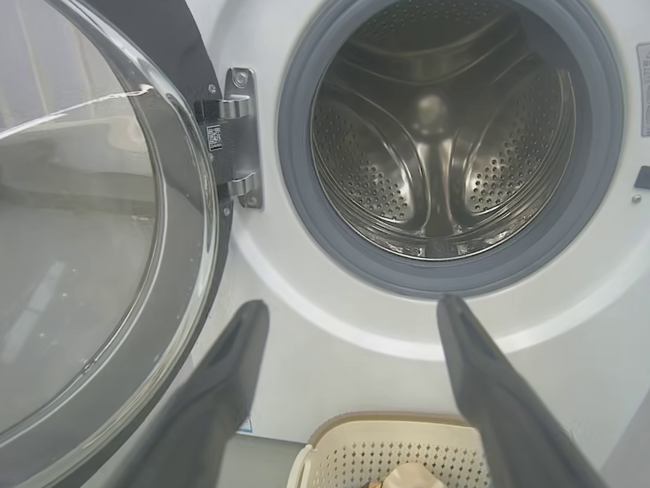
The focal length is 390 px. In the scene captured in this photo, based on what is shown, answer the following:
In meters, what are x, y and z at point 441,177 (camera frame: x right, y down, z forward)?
(0.215, -0.122, 0.719)

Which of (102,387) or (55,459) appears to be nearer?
(55,459)

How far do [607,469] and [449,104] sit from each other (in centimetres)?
64.9

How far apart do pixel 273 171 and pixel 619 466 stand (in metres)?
0.691

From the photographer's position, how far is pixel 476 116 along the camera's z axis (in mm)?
674

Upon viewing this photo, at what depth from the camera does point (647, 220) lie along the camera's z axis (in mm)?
373

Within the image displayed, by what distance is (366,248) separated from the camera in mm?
464

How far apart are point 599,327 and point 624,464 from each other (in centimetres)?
34.9

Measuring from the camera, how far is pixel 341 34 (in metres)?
0.364

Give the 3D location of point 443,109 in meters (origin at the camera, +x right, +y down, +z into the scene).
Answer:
(0.206, -0.232, 0.682)

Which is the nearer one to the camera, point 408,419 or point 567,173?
point 567,173

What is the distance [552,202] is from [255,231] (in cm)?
32.8

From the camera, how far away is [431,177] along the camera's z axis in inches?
28.37

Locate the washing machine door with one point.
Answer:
(11,278)

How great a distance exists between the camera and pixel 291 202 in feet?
1.460

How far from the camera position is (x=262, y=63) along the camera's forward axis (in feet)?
1.289

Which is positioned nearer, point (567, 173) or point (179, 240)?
point (179, 240)

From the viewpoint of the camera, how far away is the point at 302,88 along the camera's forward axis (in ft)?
1.275
